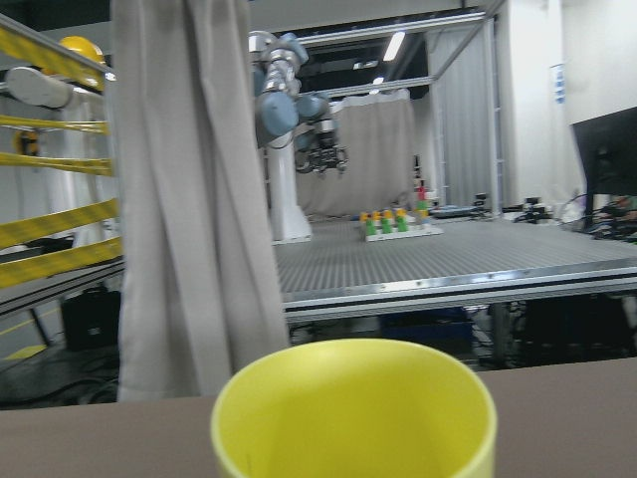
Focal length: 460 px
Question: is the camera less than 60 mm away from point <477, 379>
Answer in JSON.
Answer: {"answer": false}

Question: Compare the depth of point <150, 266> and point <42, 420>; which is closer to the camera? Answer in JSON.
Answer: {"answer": "point <42, 420>"}

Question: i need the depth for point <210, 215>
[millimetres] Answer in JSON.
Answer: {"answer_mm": 1004}

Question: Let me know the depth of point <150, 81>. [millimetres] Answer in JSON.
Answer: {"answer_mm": 966}

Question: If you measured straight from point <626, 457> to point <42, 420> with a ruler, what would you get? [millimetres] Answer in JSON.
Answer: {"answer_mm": 511}

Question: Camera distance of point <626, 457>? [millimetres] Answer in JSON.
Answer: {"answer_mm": 313}

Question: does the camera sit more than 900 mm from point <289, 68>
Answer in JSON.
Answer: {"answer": true}

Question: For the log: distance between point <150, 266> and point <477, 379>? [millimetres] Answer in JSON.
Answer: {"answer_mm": 959}

